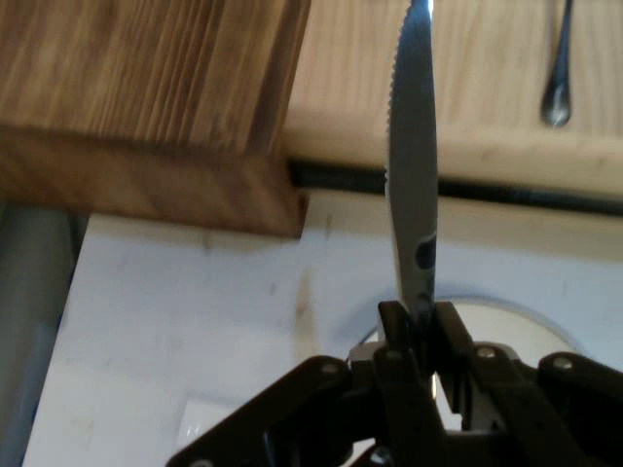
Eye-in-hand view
<question>Can you tell how far point x=499, y=181 is from the camera (inches)? Return JSON.</question>
<answer>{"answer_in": 14.7}</answer>
<question>If I'm looking through this camera, how far away is the serrated knife at x=413, y=176 (inches)? Return JSON.</question>
<answer>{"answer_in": 5.9}</answer>
<question>what depth is point x=387, y=292 at
Answer in inches. Return JSON.</question>
<answer>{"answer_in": 17.1}</answer>
